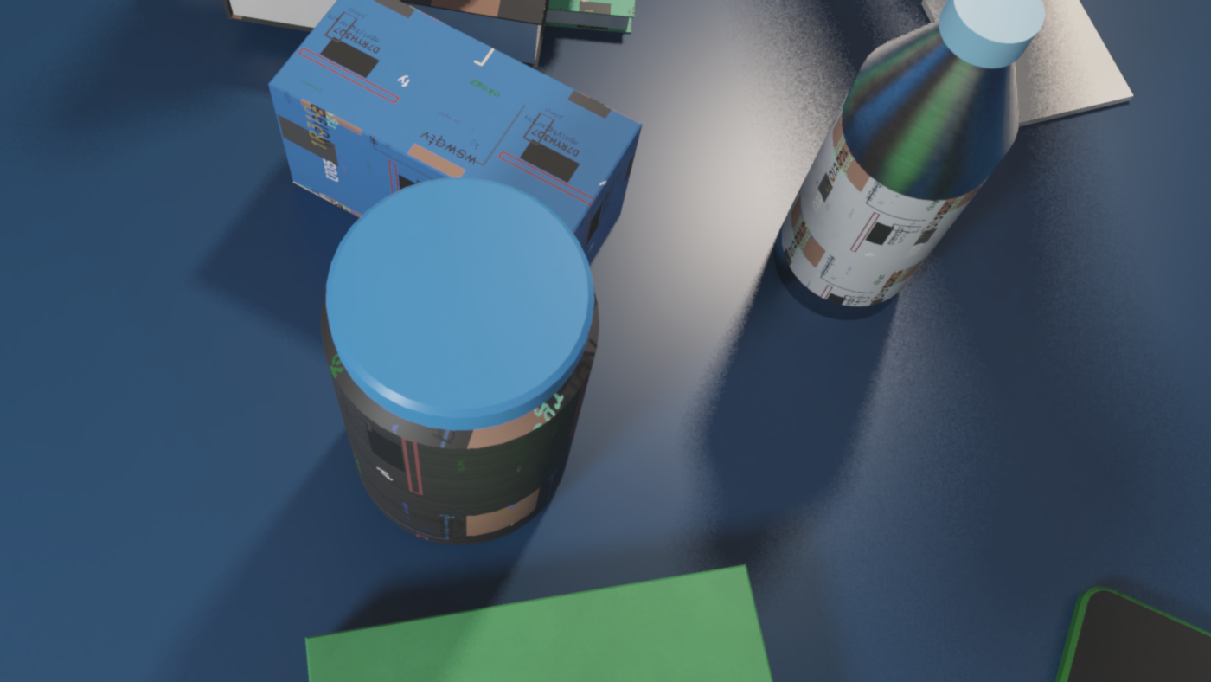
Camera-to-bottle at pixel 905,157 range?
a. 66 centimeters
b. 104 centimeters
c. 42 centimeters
c. 42 centimeters
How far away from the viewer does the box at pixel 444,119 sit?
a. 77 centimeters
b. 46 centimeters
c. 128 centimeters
b. 46 centimeters
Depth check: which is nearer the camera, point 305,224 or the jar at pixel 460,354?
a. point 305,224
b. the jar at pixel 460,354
b. the jar at pixel 460,354
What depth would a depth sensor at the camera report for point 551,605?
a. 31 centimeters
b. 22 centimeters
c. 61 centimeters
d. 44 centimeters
d. 44 centimeters
